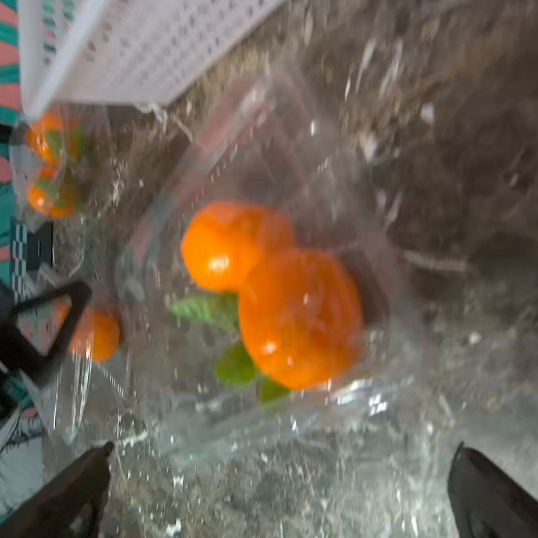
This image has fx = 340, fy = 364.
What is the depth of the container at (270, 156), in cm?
24.3
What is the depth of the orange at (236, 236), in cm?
18.2
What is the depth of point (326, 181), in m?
0.200
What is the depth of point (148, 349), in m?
0.347
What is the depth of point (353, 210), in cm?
18.8
